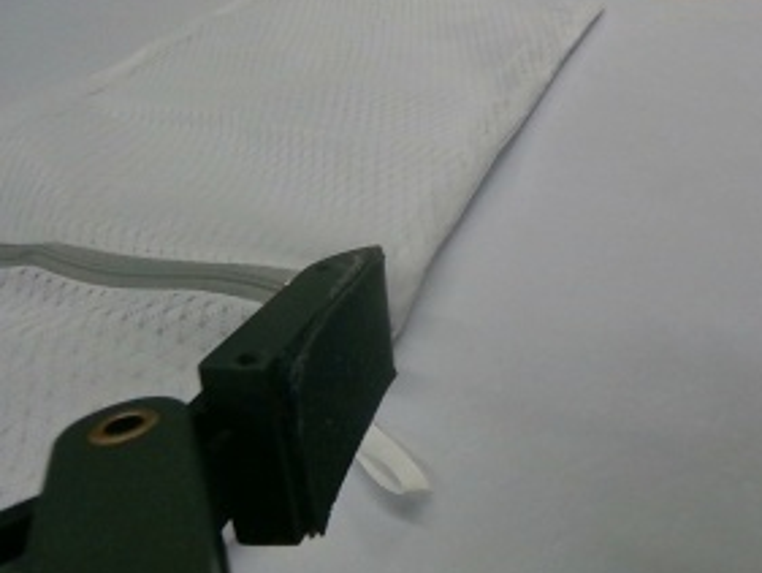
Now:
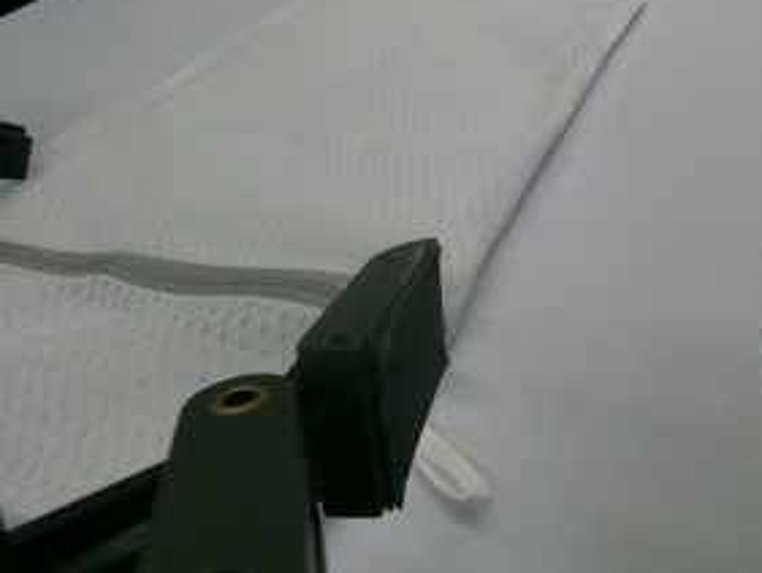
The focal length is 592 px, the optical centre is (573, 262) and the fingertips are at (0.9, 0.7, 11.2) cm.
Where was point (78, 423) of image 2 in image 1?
[1, 419]
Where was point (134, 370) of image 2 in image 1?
[63, 365]
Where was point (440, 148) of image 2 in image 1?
[393, 146]
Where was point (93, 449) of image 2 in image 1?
[16, 446]
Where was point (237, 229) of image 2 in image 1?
[179, 222]
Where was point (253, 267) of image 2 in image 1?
[195, 261]
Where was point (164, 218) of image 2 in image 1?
[100, 209]
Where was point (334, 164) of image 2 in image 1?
[284, 159]
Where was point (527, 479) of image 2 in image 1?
[469, 473]
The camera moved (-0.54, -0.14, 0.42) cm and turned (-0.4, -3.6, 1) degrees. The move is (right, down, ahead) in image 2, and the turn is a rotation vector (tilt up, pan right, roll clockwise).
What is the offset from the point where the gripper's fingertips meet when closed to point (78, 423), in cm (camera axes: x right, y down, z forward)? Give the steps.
Match in image 1: (1, 419)
Lens distortion: small
With the camera's turn undone = (1, 419) rotated by (0.4, 3.6, -1) degrees = (72, 415)
Parallax in y = 415 - 423 = -8 px, too small to triangulate
Depth by eye ~ 19.0 cm
Right of the camera ~ -16.1 cm
Down from the camera ~ 5.2 cm
Offset = (right, down, depth) - fingertips = (-16.1, 5.2, 19.0) - (0.9, 0.7, 11.2) = (-17.0, 4.5, 7.8) cm
Between the fingers? no
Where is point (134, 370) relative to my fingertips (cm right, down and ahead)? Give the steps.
Match in image 1: (63, 365)
Lens distortion: small
With the camera's turn undone = (63, 365) rotated by (0.4, 3.6, -1) degrees = (127, 364)
Parallax in x = 127 - 134 = -7 px, too small to triangulate
Depth by eye ~ 20.5 cm
Right of the camera ~ -15.4 cm
Down from the camera ~ 3.8 cm
Offset = (right, down, depth) - fingertips = (-15.4, 3.8, 20.5) - (0.9, 0.7, 11.2) = (-16.3, 3.1, 9.3) cm
Between the fingers? no
